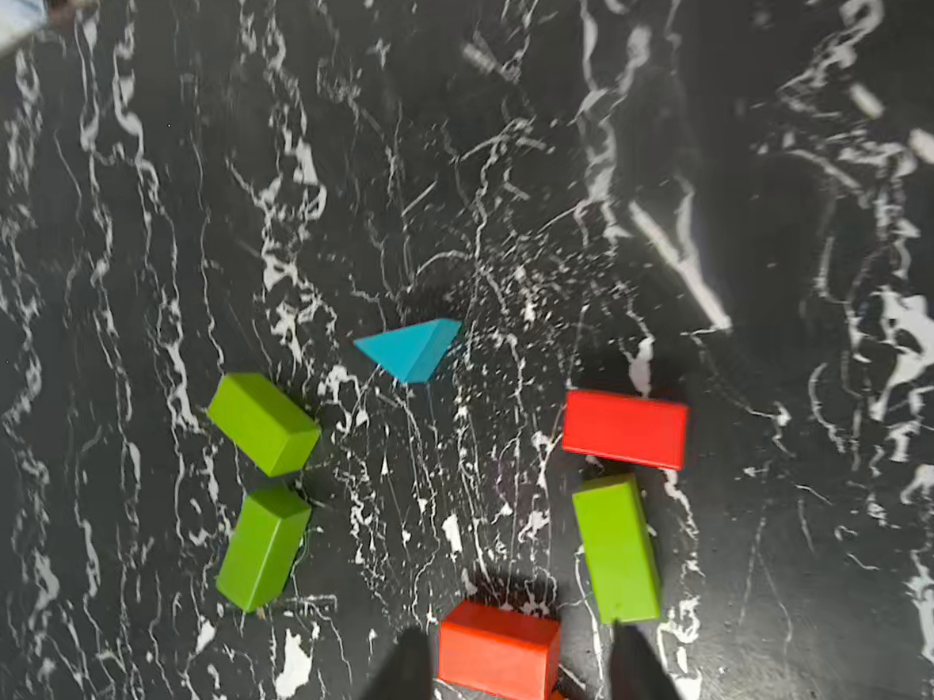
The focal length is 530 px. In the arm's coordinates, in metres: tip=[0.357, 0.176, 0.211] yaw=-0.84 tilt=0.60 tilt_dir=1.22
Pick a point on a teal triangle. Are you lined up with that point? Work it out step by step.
Teal triangle: pixel (406, 351)
Going straight down, the gripper lands at: (642, 478)
Gap right in the picture ~ -0.125 m
Gap up in the picture ~ 0.060 m
Picture right, in the arm's axes = (cos(yaw), sin(yaw)) = (cos(-0.84), sin(-0.84)) = (0.667, -0.745)
Picture up, in the arm's axes = (-sin(yaw), cos(yaw)) = (0.745, 0.667)
Move = gap right * picture right + gap up * picture up = -0.125 * (0.667, -0.745) + 0.060 * (0.745, 0.667) = (-0.039, 0.133) m
New position = tip + move = (0.357, 0.176) + (-0.039, 0.133) = (0.318, 0.309) m
Distance to move = sqrt((-0.039)**2 + 0.133**2) = 0.139 m
Lined up (within 0.02 m)? 0.139 >= 0.02, so no
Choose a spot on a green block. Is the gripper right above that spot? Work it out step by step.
Green block: pixel (607, 504)
Going straight down, the gripper lands at: (642, 478)
Gap right in the picture ~ -0.015 m
Gap up in the picture ~ -0.009 m
Picture right, in the arm's axes = (cos(yaw), sin(yaw)) = (cos(-0.84), sin(-0.84)) = (0.667, -0.745)
Picture up, in the arm's axes = (-sin(yaw), cos(yaw)) = (0.745, 0.667)
Move = gap right * picture right + gap up * picture up = -0.015 * (0.667, -0.745) + (-0.009) * (0.745, 0.667) = (-0.017, 0.005) m
New position = tip + move = (0.357, 0.176) + (-0.017, 0.005) = (0.340, 0.181) m
Distance to move = sqrt((-0.017)**2 + 0.005**2) = 0.018 m
Lined up (within 0.02 m)? 0.018 < 0.02, so yes
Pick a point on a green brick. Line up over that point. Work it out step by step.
Green brick: pixel (274, 513)
Going straight down, the gripper lands at: (642, 478)
Gap right in the picture ~ -0.215 m
Gap up in the picture ~ -0.030 m
Picture right, in the arm's axes = (cos(yaw), sin(yaw)) = (cos(-0.84), sin(-0.84)) = (0.667, -0.745)
Picture up, in the arm's axes = (-sin(yaw), cos(yaw)) = (0.745, 0.667)
Move = gap right * picture right + gap up * picture up = -0.215 * (0.667, -0.745) + (-0.030) * (0.745, 0.667) = (-0.166, 0.140) m
New position = tip + move = (0.357, 0.176) + (-0.166, 0.140) = (0.191, 0.316) m
Distance to move = sqrt((-0.166)**2 + 0.140**2) = 0.217 m
Lined up before the move (within 0.02 m)? 0.217 >= 0.02, so no
